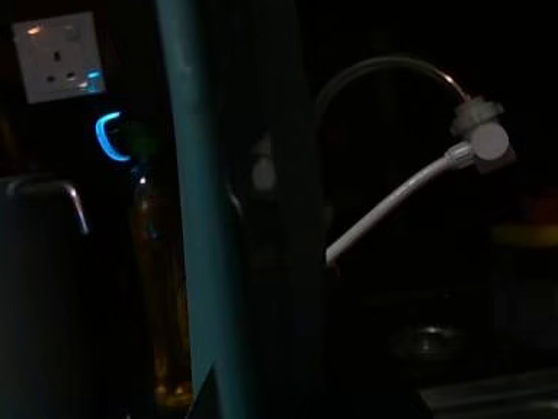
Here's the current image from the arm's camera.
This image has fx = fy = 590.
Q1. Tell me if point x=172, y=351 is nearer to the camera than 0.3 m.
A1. no

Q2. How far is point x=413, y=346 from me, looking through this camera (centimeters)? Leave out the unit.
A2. 62.3

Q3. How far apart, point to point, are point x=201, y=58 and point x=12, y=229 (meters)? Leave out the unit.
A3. 0.474

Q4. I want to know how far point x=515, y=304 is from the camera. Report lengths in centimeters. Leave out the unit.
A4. 62.3

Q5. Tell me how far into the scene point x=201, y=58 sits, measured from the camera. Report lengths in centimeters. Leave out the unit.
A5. 6.3

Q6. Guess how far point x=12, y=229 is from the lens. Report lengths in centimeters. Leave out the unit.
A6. 48.3

